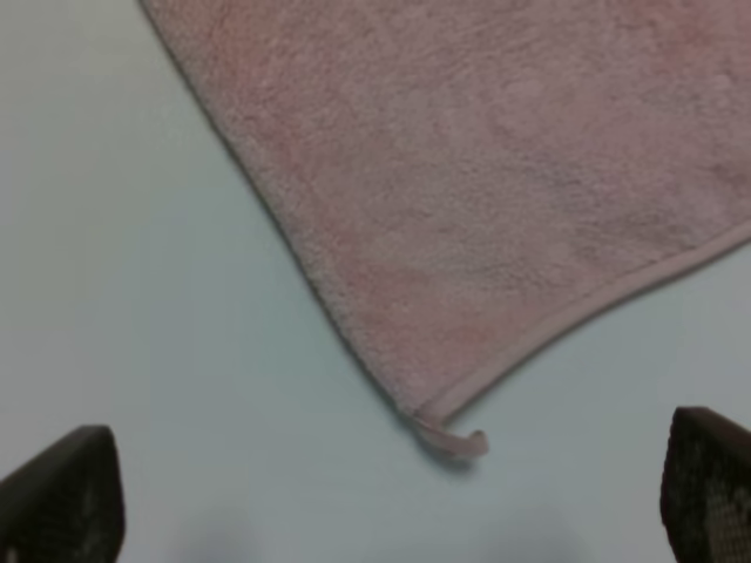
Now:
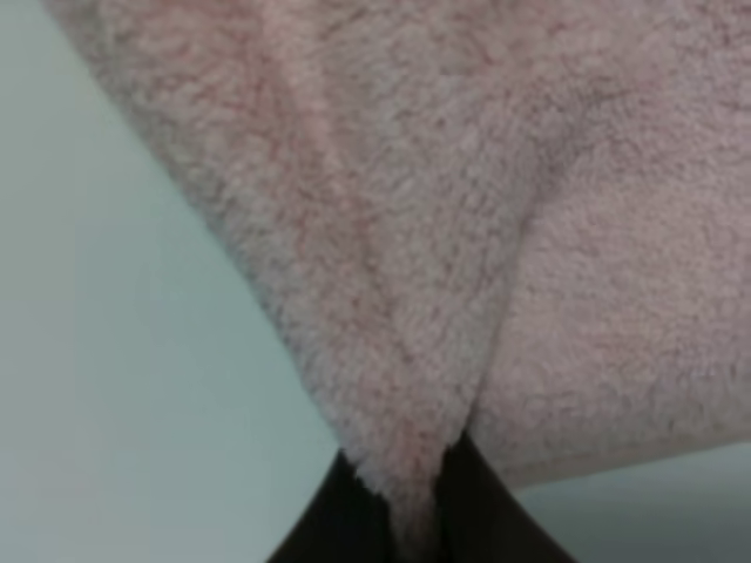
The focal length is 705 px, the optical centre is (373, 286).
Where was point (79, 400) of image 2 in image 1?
[190, 298]
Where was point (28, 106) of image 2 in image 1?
[168, 136]
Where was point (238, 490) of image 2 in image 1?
[280, 346]
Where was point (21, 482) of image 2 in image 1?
[152, 351]
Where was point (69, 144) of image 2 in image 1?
[190, 156]
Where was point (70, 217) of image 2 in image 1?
[189, 194]
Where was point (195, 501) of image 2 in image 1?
[255, 354]
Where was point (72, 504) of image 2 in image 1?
[182, 363]
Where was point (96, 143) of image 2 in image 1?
[205, 155]
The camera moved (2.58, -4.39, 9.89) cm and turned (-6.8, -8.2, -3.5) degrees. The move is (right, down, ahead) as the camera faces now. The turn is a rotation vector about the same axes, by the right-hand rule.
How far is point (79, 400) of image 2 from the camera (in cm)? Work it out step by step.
Same point in image 1: (190, 298)
Lens distortion: small
Corrected for the turn = (190, 298) rotated by (6.8, 8.2, 3.5) degrees = (296, 207)
Shift in x = 296 - 79 = 217 px
Pixels from centre = 296 - 373 = -77 px
Depth = (focal length * move right - pixels from centre * move ahead) / shift = (705 * 2.58 - (-77) * 9.89) / 217 = (1818.9 - (-761.53)) / 217 = 2580.43 / 217 = 11.9 cm
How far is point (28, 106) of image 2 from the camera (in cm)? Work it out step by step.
Same point in image 1: (168, 136)
Lens distortion: small
Corrected for the turn = (168, 136) rotated by (6.8, 8.2, 3.5) degrees = (281, 42)
Shift in x = 281 - 28 = 253 px
Pixels from centre = 281 - 373 = -92 px
Depth = (focal length * move right - pixels from centre * move ahead) / shift = (705 * 2.58 - (-92) * 9.89) / 253 = (1818.9 - (-909.88)) / 253 = 2728.78 / 253 = 10.8 cm
